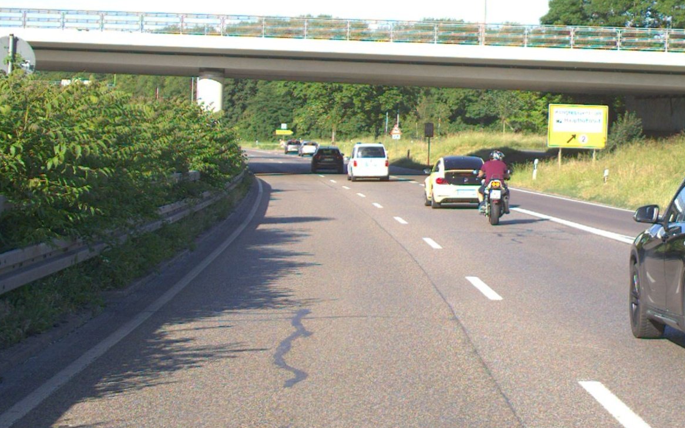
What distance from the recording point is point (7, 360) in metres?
14.1

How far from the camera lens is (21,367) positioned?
1402cm

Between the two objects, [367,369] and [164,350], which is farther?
[164,350]

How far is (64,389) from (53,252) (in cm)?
377

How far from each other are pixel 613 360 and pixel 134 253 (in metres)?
7.79

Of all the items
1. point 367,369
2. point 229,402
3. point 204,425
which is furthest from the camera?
point 367,369

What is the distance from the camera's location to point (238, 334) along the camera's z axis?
676 inches

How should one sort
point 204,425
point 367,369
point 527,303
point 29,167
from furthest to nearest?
1. point 527,303
2. point 29,167
3. point 367,369
4. point 204,425

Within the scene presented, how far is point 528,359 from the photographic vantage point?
1518 centimetres

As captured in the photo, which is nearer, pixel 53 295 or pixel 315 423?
pixel 315 423

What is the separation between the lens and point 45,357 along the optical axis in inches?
594

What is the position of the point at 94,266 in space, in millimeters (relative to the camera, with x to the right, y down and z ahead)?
(-2311, 489, 18868)

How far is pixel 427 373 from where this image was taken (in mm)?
14173

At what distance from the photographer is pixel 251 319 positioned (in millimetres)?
18578

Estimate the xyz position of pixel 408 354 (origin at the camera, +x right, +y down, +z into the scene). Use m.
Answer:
(0.51, 1.07, 15.44)

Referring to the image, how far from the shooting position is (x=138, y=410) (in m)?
12.1

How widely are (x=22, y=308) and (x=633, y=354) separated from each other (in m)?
4.77

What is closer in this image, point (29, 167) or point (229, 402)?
point (229, 402)

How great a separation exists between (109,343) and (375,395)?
160 inches

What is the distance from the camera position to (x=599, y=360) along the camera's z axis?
49.9 ft

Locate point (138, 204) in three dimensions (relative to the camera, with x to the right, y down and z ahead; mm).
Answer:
(-2140, -96, 21219)

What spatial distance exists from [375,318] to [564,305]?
275 centimetres

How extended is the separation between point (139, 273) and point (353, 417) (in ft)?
33.6
